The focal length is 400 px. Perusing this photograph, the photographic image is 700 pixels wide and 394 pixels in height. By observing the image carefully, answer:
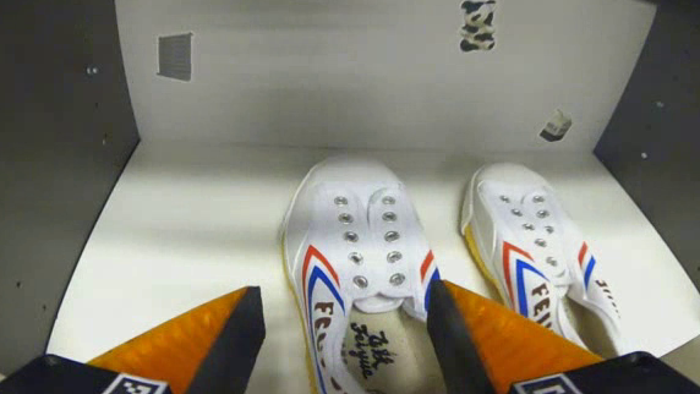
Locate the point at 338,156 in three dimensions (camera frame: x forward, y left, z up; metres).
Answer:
(0.331, 0.010, 0.039)

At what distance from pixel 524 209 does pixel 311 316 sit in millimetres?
179

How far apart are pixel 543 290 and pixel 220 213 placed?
23.9cm

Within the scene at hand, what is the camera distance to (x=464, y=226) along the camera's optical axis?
0.987 feet

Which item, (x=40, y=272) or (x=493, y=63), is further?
(x=493, y=63)

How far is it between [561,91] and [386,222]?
9.75 inches

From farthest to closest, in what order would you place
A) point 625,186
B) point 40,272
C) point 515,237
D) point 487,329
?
point 625,186, point 515,237, point 40,272, point 487,329

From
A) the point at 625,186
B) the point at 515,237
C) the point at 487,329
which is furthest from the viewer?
the point at 625,186

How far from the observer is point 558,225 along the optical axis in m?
0.264

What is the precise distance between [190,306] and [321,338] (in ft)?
0.319

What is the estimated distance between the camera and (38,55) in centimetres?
15.7

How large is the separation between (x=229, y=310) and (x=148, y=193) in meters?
0.201

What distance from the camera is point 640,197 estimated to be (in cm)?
34.0

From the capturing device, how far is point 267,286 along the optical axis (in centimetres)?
25.4

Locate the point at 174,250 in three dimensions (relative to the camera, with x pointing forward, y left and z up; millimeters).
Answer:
(266, 127, -50)

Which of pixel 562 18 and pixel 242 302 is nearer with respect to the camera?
pixel 242 302

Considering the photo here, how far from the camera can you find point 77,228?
231mm

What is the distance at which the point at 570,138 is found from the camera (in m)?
0.400

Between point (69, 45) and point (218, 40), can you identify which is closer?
point (69, 45)

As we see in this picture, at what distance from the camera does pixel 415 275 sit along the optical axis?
22.3 cm

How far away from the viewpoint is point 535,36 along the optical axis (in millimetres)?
290

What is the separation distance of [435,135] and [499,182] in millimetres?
99

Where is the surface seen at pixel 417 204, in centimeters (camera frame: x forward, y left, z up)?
(33.0, -5.7, -0.9)
